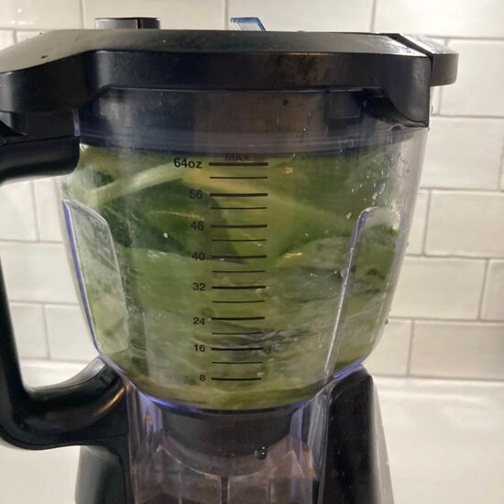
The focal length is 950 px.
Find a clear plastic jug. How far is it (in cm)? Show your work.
Location: (238, 237)
Edge pixels: (79, 287), (417, 182)
Apparent size = √((417 - 79)² + (287 - 182)²) = 354 px
Actual size ≈ 17.5 cm
Depth = focal length × actual size / apparent size = 950 × 17.5 / 354 = 47.0 cm
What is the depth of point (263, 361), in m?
0.483
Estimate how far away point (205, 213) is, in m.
0.456
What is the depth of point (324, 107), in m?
0.447
